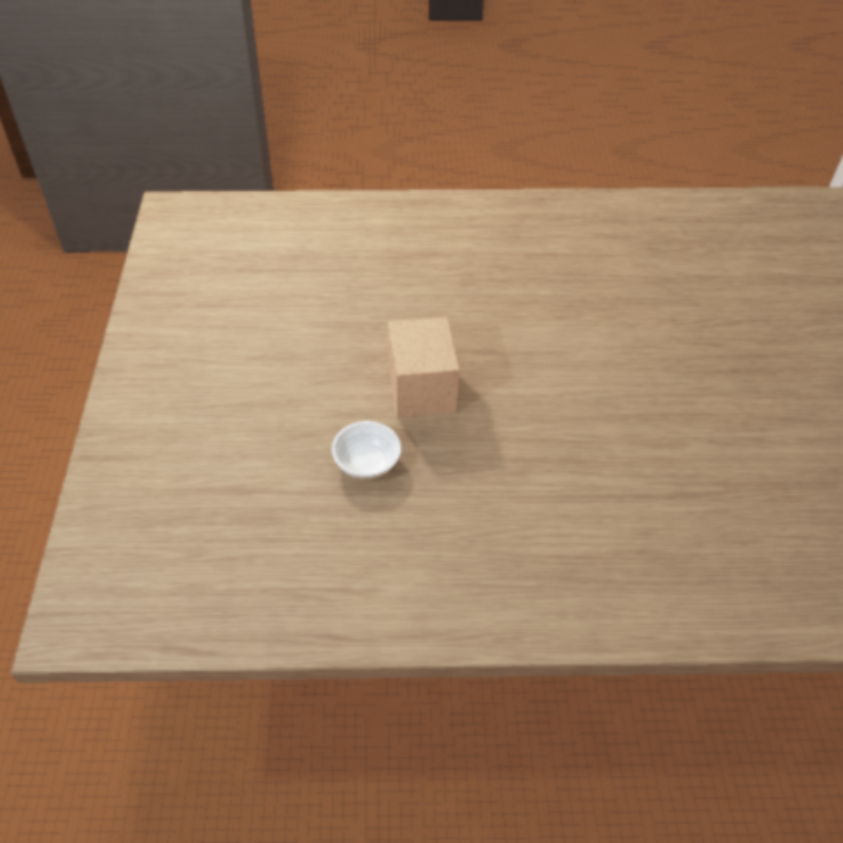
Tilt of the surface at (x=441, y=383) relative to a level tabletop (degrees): 90
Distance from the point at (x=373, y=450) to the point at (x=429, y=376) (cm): 12.6
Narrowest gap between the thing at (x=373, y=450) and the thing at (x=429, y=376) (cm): 4.2
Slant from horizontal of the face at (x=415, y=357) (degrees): 0
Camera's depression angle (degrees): 50
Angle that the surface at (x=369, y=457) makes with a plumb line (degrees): 89
